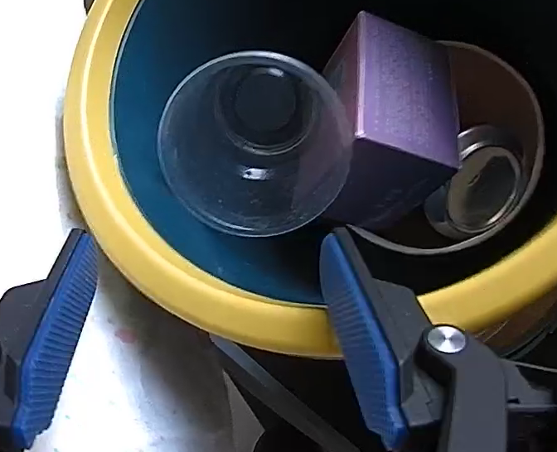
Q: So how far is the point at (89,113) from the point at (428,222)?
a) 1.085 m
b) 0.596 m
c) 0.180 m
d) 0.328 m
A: c
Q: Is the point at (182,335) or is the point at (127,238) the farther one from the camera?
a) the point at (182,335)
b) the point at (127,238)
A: a
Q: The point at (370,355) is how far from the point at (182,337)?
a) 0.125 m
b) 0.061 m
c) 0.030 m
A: a
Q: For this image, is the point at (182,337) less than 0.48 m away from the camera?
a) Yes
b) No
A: a
